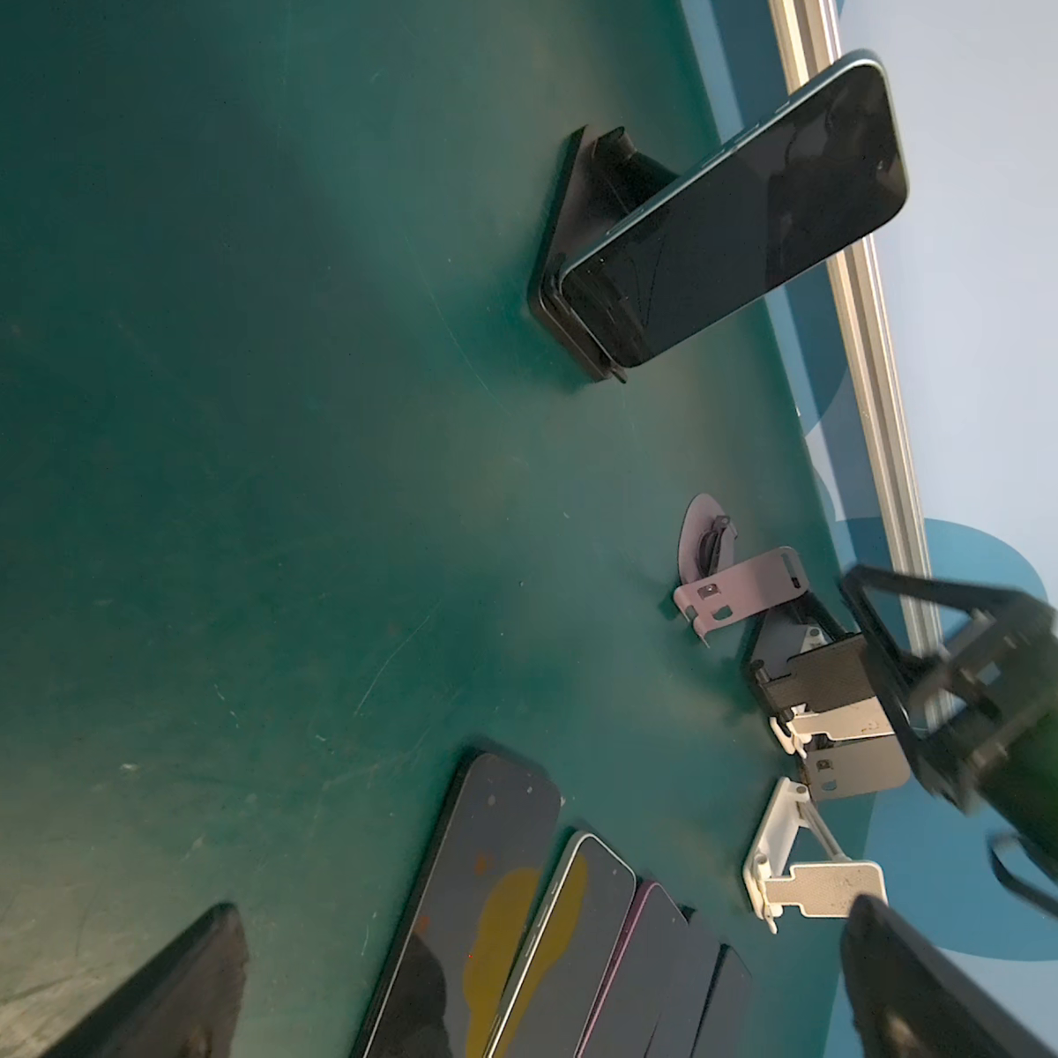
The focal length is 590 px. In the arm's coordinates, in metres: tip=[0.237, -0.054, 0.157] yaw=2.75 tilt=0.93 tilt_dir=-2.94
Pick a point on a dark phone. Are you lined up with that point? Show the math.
Dark phone: pixel (800, 185)
Going straight down, the gripper lands at: (202, 755)
Offset right in the picture ≈ 0.185 m
Offset up in the picture ≈ 0.204 m
Picture right, in the arm's axes = (cos(yaw), sin(yaw)) = (cos(2.75), sin(2.75)) = (-0.924, 0.382)
Picture up, in the arm's axes = (-sin(yaw), cos(yaw)) = (-0.382, -0.924)
Move = offset right × picture right + offset up × picture up = 0.185 × (-0.924, 0.382) + 0.204 × (-0.382, -0.924) = (-0.249, -0.118) m
Target = tip + move = (0.237, -0.054) + (-0.249, -0.118) = (-0.012, -0.172) m
Length of the move = √((-0.249)² + (-0.118)²) = 0.276 m
Lined up (within 0.02 m)? 0.276 ≥ 0.02, so no
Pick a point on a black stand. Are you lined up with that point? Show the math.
Black stand: pixel (607, 182)
Going straight down, the gripper lands at: (202, 755)
Offset right in the picture ≈ 0.203 m
Offset up in the picture ≈ 0.261 m
Picture right, in the arm's axes = (cos(yaw), sin(yaw)) = (cos(2.75), sin(2.75)) = (-0.924, 0.382)
Picture up, in the arm's axes = (-sin(yaw), cos(yaw)) = (-0.382, -0.924)
Move = offset right × picture right + offset up × picture up = 0.203 × (-0.924, 0.382) + 0.261 × (-0.382, -0.924) = (-0.287, -0.164) m
Target = tip + move = (0.237, -0.054) + (-0.287, -0.164) = (-0.050, -0.218) m
Length of the move = √((-0.287)² + (-0.164)²) = 0.331 m
Lined up (within 0.02 m)? 0.331 ≥ 0.02, so no
